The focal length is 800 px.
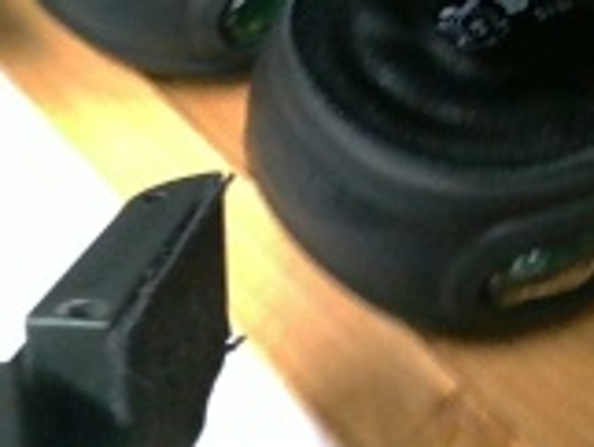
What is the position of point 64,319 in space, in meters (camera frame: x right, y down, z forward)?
(-0.019, 0.008, 0.069)

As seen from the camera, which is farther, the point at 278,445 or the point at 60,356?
the point at 278,445

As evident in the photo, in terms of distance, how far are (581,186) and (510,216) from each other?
0.45 inches

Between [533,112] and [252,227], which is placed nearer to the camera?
[533,112]

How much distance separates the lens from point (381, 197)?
0.118m

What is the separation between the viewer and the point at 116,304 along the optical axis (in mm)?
70

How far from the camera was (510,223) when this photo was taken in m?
0.114

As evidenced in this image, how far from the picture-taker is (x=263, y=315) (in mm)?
133

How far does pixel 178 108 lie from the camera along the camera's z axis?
6.33 inches

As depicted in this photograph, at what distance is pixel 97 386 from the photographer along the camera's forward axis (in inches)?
2.70

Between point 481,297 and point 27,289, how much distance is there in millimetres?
81

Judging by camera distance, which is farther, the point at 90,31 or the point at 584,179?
the point at 90,31

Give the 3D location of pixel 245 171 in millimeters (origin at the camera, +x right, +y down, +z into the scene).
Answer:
(-9, -10, 150)

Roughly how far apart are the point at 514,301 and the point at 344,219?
0.096 ft

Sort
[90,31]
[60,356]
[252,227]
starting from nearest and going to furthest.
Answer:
[60,356] → [252,227] → [90,31]

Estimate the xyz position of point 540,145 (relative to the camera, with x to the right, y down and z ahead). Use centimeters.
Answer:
(3.6, -1.1, 11.4)

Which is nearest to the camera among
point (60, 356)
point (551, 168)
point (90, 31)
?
point (60, 356)

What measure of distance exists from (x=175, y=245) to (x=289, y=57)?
0.192 feet

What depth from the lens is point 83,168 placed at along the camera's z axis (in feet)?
0.518

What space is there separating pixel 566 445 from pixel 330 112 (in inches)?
2.42

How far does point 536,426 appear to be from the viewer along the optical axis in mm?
121

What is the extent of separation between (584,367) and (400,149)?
4.6cm

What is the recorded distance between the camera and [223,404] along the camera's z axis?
0.436ft
